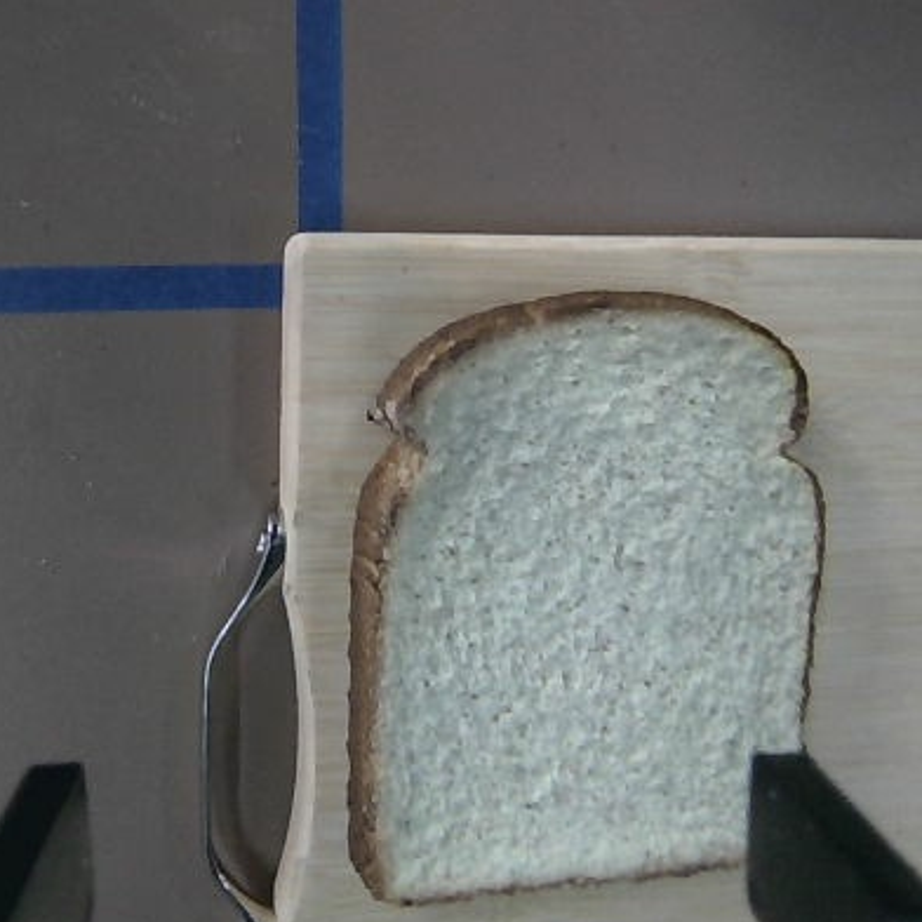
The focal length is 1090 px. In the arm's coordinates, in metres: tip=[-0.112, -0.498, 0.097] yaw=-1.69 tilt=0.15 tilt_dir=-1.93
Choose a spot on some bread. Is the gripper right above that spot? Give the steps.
Bread: at (589, 558)
Going straight down, the gripper lands at: (330, 603)
Gap right in the picture: about 0.055 m
Gap up in the picture: about 0.012 m
Picture right, in the arm's axes = (cos(yaw), sin(yaw)) = (cos(-1.69), sin(-1.69)) = (-0.119, -0.993)
Picture up, in the arm's axes = (-sin(yaw), cos(yaw)) = (0.993, -0.119)
Move = gap right * picture right + gap up * picture up = 0.055 * (-0.119, -0.993) + 0.012 * (0.993, -0.119) = (0.005, -0.056) m
New position = tip + move = (-0.112, -0.498) + (0.005, -0.056) = (-0.107, -0.554) m
Length of the move = sqrt(0.005^2 + (-0.056)^2) = 0.056 m
Lined up (within 0.02 m)? 0.056 >= 0.02, so no
